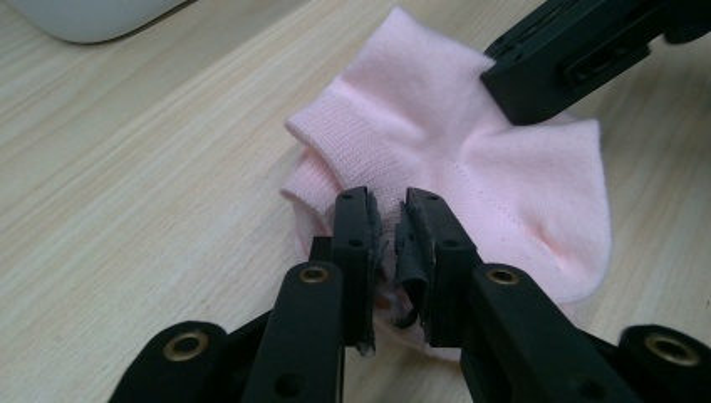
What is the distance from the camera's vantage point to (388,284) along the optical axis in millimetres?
87

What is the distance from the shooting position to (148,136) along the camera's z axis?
0.468 feet

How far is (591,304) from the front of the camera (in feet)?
0.378

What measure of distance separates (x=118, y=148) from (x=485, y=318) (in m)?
0.144

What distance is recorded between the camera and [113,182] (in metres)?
0.132

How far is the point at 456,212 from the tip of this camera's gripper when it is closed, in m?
0.022

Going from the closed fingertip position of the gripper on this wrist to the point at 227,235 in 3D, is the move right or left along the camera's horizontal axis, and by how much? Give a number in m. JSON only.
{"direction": "left", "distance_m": 0.054}

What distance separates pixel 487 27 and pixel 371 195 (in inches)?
5.36

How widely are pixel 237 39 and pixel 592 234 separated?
16.5 cm

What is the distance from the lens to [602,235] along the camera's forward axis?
0.297ft

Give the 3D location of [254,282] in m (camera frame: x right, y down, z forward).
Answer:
(-0.032, 0.026, 0.116)

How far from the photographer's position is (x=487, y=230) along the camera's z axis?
9.7 centimetres

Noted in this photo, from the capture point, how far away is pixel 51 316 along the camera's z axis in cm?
10.9

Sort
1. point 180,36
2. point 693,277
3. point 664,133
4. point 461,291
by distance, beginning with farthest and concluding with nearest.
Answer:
point 180,36, point 664,133, point 693,277, point 461,291

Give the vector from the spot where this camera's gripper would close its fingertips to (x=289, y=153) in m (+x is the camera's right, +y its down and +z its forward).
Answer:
(-0.036, -0.025, 0.028)

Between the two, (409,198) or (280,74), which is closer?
(409,198)

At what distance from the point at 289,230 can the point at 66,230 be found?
7.6 cm

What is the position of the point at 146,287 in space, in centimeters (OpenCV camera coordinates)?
(-6.5, 2.8, 11.4)

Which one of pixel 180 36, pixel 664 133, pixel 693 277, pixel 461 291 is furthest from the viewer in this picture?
pixel 180 36

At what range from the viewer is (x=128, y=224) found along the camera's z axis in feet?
0.408

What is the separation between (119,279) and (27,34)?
0.460ft

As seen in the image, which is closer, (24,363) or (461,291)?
(461,291)

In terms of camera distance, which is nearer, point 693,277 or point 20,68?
point 693,277

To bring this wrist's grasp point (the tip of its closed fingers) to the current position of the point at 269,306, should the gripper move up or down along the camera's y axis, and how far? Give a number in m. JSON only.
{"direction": "down", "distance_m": 0.026}

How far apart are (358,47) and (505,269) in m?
0.137

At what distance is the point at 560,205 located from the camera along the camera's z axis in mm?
95

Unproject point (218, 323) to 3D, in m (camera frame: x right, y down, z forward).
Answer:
(-0.041, 0.037, 0.110)
